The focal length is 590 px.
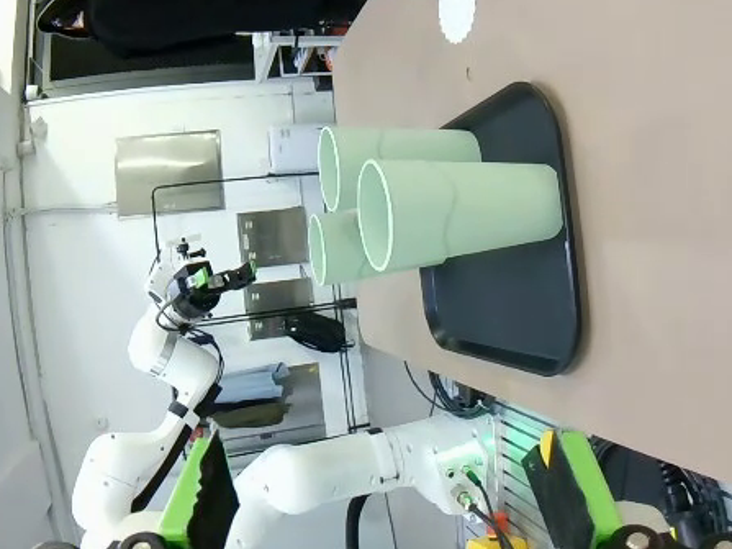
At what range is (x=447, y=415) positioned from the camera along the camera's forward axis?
3.326 ft

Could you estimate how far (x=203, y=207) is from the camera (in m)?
4.269

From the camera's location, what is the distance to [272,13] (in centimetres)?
229.6

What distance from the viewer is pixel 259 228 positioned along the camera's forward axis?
436.3cm

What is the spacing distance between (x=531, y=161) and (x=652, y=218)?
0.524 feet

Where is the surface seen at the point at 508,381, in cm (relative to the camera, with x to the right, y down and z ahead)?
(15.0, 11.2, 60.7)

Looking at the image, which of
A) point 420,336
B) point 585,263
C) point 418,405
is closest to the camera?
point 585,263

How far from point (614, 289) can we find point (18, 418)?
3.915 m

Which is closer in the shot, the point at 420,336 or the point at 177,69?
the point at 420,336

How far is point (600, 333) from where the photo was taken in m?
0.450

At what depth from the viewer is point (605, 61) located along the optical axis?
0.401 metres

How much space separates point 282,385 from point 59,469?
73.06 inches

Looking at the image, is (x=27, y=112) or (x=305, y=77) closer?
(x=27, y=112)

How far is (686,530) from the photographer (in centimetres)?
47.9

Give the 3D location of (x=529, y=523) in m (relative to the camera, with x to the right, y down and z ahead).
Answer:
(0.259, 0.394, 0.862)

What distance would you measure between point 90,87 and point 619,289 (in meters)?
4.492

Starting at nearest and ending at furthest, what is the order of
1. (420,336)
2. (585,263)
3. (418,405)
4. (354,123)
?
(585,263) → (420,336) → (354,123) → (418,405)

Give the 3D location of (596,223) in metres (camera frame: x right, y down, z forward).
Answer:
(0.181, -0.040, 0.442)

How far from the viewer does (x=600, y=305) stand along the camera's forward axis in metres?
0.447

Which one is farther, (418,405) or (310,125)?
(310,125)

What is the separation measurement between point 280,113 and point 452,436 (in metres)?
3.868

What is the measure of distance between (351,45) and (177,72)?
3.739 m

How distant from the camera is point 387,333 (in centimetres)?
101.1
